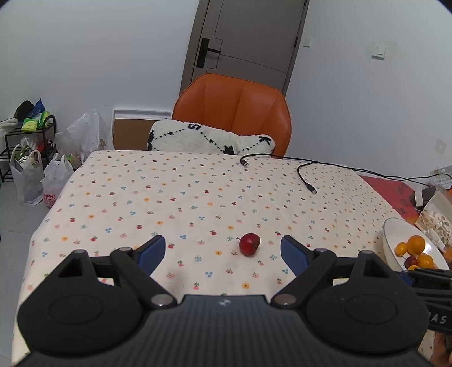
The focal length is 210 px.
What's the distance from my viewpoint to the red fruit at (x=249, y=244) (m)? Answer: 0.223
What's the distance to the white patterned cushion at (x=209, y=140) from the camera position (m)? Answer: 0.752
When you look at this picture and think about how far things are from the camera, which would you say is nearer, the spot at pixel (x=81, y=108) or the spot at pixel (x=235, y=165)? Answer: spot at pixel (x=235, y=165)
